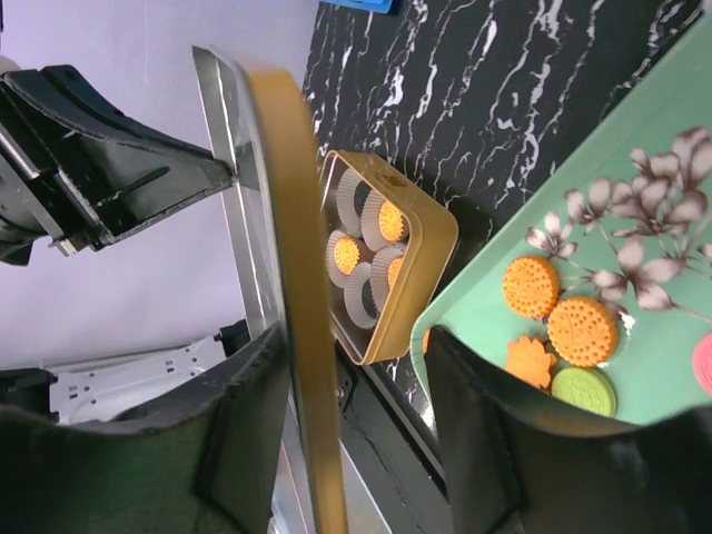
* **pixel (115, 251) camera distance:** 29 in
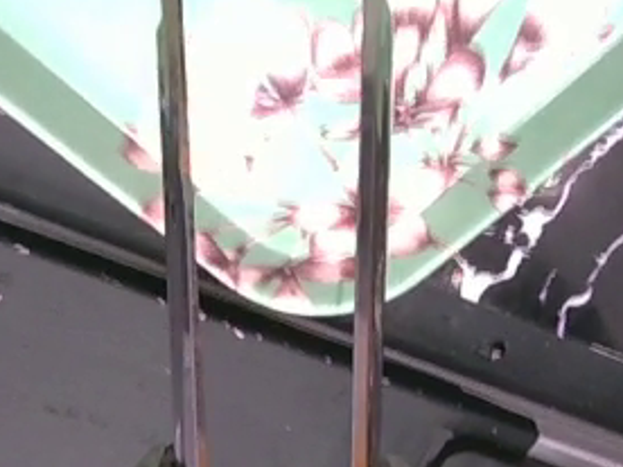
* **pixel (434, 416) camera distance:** 13 in
